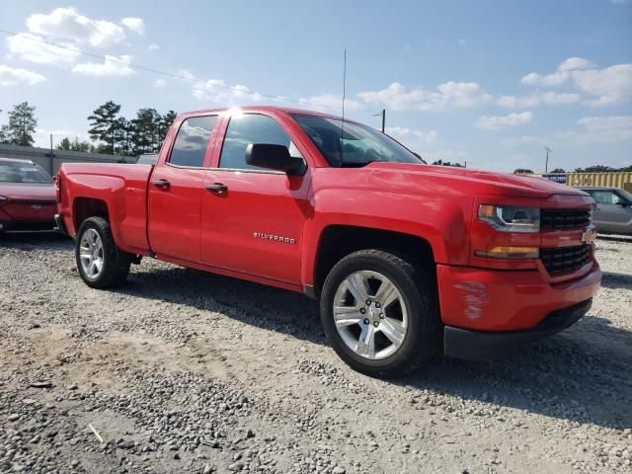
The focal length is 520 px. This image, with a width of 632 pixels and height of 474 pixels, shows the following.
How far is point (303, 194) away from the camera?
151 inches

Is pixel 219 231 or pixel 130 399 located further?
pixel 219 231

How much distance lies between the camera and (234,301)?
5.29 metres

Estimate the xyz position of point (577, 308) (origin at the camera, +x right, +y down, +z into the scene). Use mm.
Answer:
(1700, 466, 3359)

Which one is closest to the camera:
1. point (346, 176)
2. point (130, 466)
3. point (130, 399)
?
point (130, 466)

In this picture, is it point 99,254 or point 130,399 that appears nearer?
point 130,399

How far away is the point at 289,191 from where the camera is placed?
391 centimetres

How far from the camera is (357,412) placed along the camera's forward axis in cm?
296

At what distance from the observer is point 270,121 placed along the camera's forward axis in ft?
14.2

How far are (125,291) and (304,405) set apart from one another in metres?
3.30

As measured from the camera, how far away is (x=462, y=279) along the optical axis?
305 cm

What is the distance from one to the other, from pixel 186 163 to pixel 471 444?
3.49 meters

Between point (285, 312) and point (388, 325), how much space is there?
175 cm

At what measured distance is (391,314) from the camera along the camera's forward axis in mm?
3430

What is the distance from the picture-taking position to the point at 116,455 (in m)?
2.44

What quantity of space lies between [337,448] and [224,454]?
55 cm

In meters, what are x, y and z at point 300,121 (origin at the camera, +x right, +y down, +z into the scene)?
(-0.13, -0.95, 4.26)

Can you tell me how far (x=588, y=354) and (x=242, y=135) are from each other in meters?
3.35

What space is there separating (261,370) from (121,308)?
2.06 meters

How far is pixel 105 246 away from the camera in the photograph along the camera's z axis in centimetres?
552

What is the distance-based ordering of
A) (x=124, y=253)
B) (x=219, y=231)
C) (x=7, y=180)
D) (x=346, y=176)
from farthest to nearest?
1. (x=7, y=180)
2. (x=124, y=253)
3. (x=219, y=231)
4. (x=346, y=176)

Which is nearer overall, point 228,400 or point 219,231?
point 228,400

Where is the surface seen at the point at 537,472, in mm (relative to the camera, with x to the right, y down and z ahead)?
(1043, 1108, 2430)
